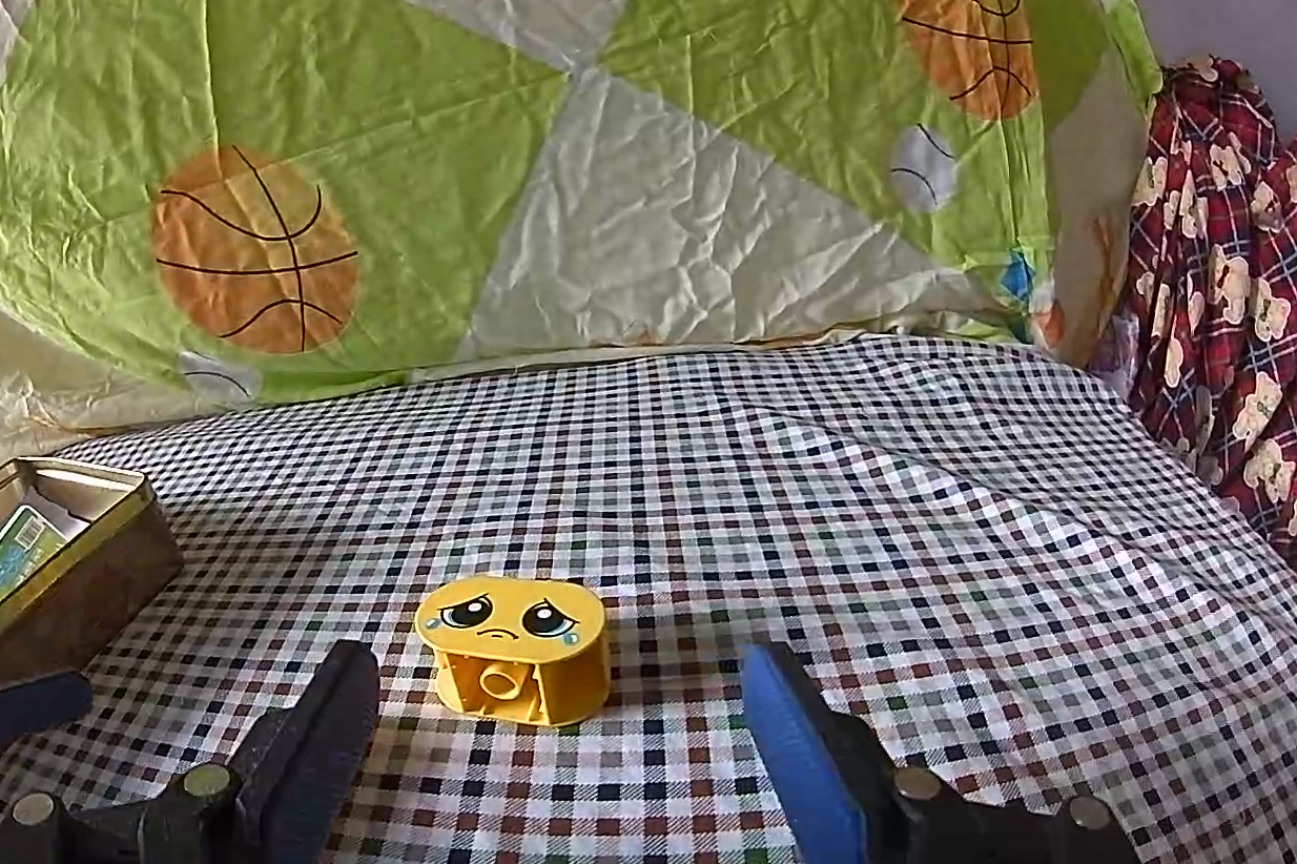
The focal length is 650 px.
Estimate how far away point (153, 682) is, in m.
0.22
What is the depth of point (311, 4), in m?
0.31
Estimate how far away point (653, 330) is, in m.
0.44
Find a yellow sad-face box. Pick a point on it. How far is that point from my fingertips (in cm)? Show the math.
Where the fingertips would meet: pixel (564, 658), depth ≈ 12.9 cm
Yellow sad-face box: pixel (518, 646), depth ≈ 18.8 cm
Ahead = object depth − fingertip depth = 18.8 − 12.9 = 5.9 cm
Right of the fingertips ≈ -1.3 cm
Down from the fingertips ≈ 1.3 cm
Distance = √(ahead² + right² + down²) = √(5.9² + (-1.3)² + 1.3²) = 6.2 cm
